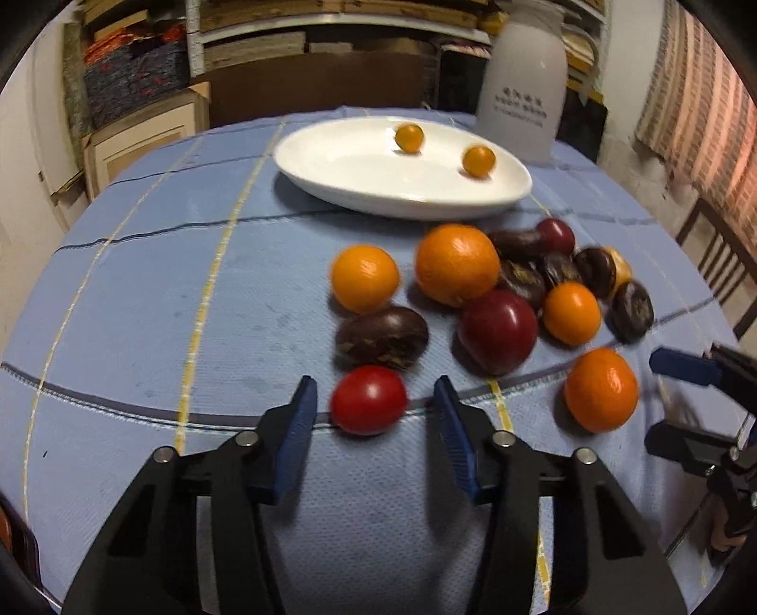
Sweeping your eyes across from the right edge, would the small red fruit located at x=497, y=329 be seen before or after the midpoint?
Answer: Before.
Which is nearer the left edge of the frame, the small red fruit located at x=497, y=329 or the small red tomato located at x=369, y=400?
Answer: The small red tomato.
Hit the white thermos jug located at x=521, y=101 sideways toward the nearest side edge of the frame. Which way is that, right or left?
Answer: Right.
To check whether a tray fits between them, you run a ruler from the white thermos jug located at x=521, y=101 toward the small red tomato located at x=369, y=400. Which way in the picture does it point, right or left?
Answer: Left.
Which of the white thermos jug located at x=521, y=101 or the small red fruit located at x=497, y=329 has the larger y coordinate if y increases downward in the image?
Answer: The small red fruit.
